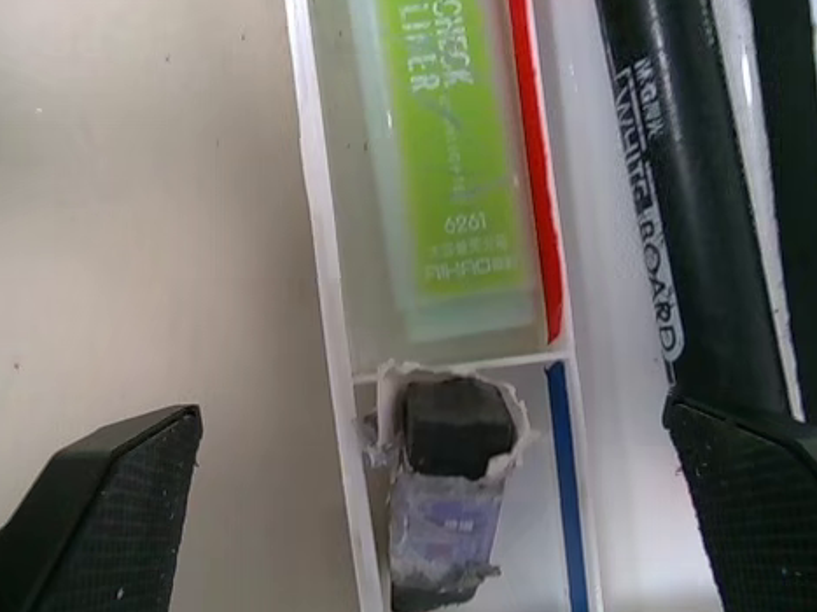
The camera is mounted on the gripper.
Operator: How long is the small dark grey stub at column 445, row 467 from one end to the other? (in m) Number only.
Robot: 0.036
Operator: Please work out how wide the small dark grey stub at column 445, row 467 is. (in m) Number only.
Robot: 0.017
Operator: Estimate the camera's range to the small dark grey stub at column 445, row 467. (in m) Number only.
Robot: 0.102
Operator: how far away is the red marker at column 697, row 205 from the camera in this shot
(in m) Number only.
Robot: 0.114
